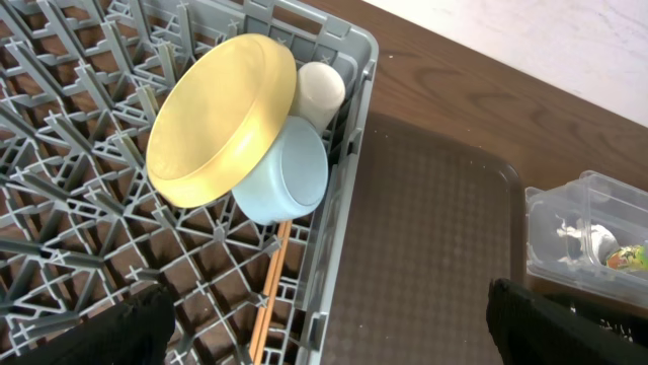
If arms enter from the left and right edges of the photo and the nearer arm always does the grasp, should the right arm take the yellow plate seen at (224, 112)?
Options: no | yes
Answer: no
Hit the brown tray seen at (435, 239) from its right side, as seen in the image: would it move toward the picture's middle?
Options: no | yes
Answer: yes
